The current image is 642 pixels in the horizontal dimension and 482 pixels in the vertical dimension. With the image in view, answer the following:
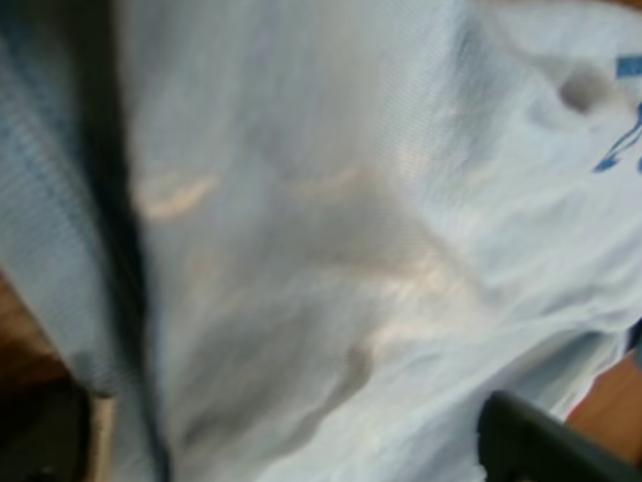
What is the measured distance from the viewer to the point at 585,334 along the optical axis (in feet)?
0.731

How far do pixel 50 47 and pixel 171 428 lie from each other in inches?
2.64

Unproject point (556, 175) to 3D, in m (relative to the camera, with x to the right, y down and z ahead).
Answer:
(0.063, -0.018, 0.134)

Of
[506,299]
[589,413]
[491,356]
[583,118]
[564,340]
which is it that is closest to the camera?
[583,118]

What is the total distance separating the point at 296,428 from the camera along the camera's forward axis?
11.0 centimetres

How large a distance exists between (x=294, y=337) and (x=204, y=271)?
32 millimetres

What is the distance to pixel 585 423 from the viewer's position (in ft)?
1.074

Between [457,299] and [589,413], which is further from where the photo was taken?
[589,413]

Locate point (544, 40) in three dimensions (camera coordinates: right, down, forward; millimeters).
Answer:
(53, -48, 117)

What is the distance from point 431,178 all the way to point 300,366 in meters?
0.047

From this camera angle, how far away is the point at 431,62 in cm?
8.5

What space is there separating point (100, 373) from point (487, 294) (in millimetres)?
104

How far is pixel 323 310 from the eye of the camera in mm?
97

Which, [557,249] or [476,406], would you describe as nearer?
[557,249]

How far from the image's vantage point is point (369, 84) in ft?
0.246

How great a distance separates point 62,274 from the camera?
80 mm

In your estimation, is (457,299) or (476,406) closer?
(457,299)

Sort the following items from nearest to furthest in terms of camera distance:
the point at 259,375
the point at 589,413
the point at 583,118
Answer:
1. the point at 259,375
2. the point at 583,118
3. the point at 589,413

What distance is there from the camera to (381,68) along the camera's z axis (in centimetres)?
7.6

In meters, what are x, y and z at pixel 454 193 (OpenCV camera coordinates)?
(0.029, -0.010, 0.105)

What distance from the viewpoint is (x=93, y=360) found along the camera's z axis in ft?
0.293

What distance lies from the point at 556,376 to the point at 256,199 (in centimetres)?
19.1

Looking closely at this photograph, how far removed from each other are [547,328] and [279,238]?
159 millimetres
